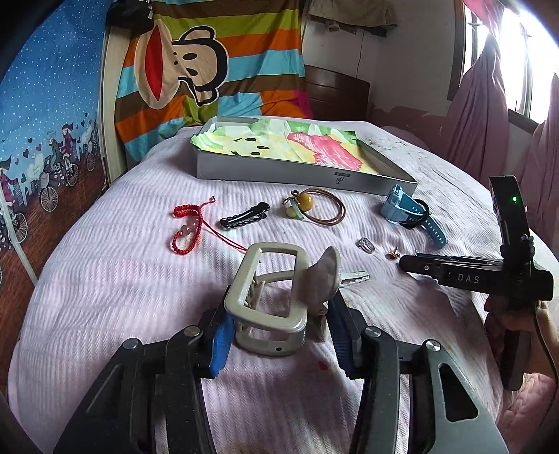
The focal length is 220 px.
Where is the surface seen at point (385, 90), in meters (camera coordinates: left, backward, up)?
(-0.877, -1.330, 1.206)

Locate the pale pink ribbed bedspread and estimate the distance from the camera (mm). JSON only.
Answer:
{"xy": [115, 279], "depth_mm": 98}

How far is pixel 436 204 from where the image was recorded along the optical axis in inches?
11.75

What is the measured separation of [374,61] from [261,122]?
182.1 cm

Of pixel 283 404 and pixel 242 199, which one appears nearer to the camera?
pixel 283 404

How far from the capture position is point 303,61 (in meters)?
1.27

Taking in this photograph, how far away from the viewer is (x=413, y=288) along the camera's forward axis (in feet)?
0.52

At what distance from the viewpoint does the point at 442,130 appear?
895 millimetres

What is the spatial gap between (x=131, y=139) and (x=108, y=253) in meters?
1.28

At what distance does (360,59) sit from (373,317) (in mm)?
2055

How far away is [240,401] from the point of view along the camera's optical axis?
70 millimetres

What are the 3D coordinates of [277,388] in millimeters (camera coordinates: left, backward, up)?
(1, -77, -67)

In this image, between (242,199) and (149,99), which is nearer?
(242,199)

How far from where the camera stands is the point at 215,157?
217 millimetres

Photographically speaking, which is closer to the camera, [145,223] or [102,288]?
[102,288]

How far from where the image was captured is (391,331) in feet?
0.35

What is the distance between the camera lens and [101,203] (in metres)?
0.14

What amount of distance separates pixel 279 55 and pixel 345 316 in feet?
5.39
